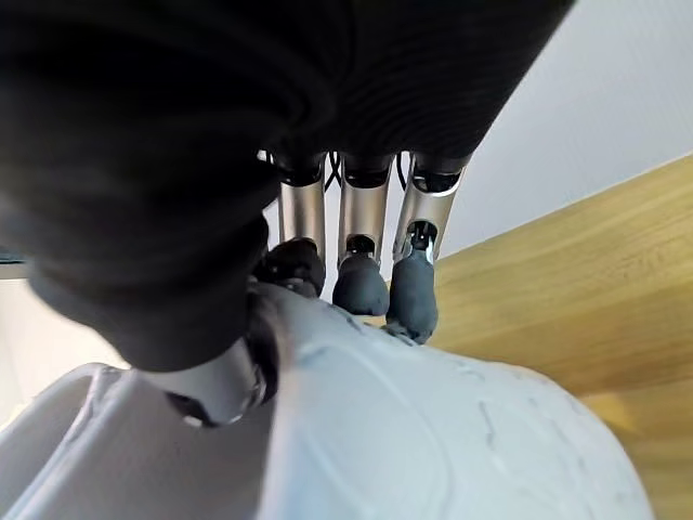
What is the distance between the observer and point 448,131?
0.245ft

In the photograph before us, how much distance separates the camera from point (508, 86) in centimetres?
6.3

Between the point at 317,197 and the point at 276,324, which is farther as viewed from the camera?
the point at 317,197

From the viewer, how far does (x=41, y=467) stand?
0.087 m

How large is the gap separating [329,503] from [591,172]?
16.8cm

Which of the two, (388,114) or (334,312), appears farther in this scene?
(334,312)

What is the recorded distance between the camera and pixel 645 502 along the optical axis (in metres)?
0.112

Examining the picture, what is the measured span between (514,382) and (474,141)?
0.079 m

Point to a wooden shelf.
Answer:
(585,294)

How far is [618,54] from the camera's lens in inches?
5.16

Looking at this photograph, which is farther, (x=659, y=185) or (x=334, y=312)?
(x=659, y=185)

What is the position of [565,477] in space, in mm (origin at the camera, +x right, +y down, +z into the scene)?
(64, 57, 91)

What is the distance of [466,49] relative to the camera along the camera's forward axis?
0.170ft

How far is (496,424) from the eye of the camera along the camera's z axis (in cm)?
8.8

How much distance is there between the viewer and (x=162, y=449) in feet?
0.229

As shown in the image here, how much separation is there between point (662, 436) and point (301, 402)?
0.155 metres

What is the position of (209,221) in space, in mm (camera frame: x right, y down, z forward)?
(-20, -8, 49)

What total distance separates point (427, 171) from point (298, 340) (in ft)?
0.226
